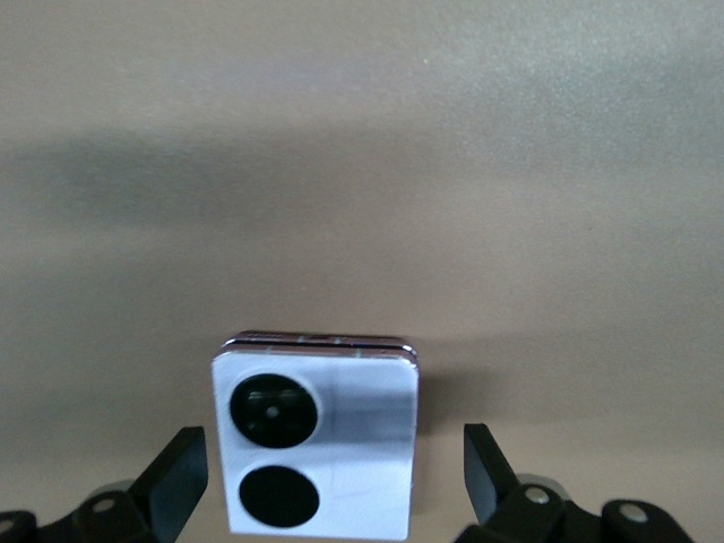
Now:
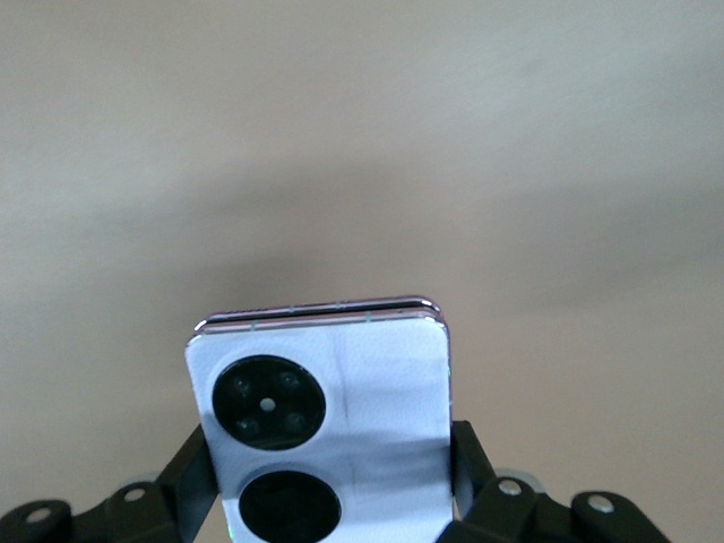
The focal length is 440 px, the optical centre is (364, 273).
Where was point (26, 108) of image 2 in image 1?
out of view
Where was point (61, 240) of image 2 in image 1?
[72, 65]
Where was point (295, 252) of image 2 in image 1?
[659, 155]
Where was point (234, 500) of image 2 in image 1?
moved
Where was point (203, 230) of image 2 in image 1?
[444, 72]
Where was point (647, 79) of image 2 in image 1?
out of view
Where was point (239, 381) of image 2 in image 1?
moved
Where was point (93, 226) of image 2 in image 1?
[159, 36]
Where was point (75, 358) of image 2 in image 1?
[77, 352]
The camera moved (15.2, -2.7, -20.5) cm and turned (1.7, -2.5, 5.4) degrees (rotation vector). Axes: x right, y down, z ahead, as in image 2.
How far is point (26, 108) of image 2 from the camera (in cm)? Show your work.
In image 1: out of view, so can't triangulate
Estimated depth ≈ 32.2 cm
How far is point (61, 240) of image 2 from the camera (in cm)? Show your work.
In image 1: (72, 65)
Lens distortion: small
Without the rotation = (72, 65) rotated by (-1.7, 2.5, -5.4) degrees = (85, 112)
Parallax in y = 112 - 240 = -128 px
Pixels from centre = 112 - 273 = -161 px
Depth = (focal length · move down - pixels from centre · move ahead) / parallax = (440 · (-2.7) - (-161) · (-20.5)) / (-128) = (-1188 - 3300.5) / (-128) = -4488.5 / (-128) = 35.1 cm
